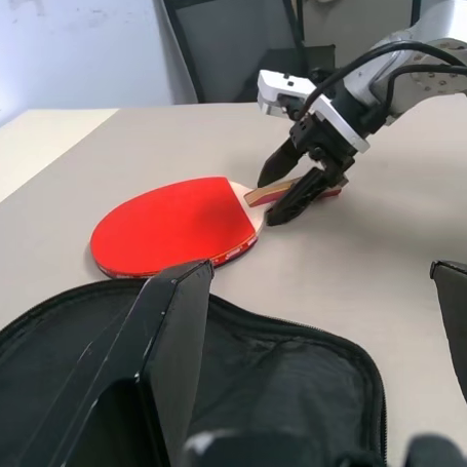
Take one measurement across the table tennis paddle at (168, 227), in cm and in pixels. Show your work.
True span ≈ 16.3 cm
Edge pixels: (90, 240), (263, 213)
Apparent span = √((263 - 90)² + (240 - 213)²) = 175 px
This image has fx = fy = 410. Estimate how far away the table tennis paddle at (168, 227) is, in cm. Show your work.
Depth = focal length · true span / apparent span = 410 · 16.3 / 175 = 38.2 cm
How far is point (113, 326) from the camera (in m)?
0.066
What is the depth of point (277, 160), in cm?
38.7
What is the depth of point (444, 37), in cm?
27.0
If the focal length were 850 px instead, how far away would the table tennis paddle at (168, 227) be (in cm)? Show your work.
Depth = focal length · true span / apparent span = 850 · 16.3 / 175 = 79.2 cm
